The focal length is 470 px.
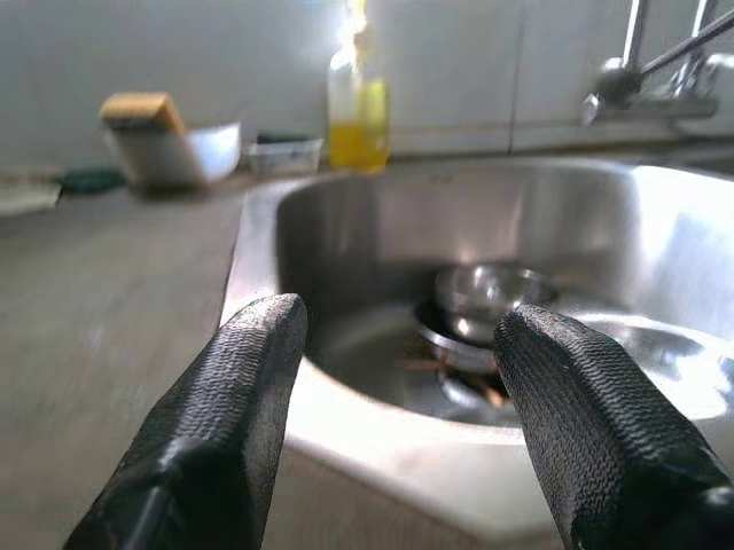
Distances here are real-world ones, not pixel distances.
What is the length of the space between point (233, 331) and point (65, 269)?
0.27m

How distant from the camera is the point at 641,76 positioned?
1.703ft

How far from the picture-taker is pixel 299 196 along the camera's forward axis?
47.6 cm

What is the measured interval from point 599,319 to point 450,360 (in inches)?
7.81

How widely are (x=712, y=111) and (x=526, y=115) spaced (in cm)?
21.3

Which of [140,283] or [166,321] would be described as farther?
[140,283]

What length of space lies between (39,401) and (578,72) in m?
0.69

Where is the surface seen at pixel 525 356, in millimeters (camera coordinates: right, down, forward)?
(30, 16, 91)

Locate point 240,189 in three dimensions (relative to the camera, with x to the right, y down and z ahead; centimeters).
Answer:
(-13.0, -8.6, 46.6)

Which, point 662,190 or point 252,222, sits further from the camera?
point 662,190

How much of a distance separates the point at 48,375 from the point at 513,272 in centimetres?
52.2

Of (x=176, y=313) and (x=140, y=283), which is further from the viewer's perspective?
(x=140, y=283)

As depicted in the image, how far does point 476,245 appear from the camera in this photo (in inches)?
23.81

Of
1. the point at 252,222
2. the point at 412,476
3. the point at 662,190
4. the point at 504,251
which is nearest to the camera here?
the point at 412,476

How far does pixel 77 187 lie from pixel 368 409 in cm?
46.8

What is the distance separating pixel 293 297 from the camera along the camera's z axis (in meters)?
0.10

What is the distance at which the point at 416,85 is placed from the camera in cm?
59.0

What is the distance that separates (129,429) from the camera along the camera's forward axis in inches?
5.80

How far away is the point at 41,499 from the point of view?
4.89 inches

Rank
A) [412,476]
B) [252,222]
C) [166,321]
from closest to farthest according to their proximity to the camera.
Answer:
[412,476], [166,321], [252,222]

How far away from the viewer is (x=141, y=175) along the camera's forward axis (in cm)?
46.5

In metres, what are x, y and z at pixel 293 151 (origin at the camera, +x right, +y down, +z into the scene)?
(-0.085, -0.136, 0.511)

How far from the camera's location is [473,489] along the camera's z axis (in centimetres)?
11.6
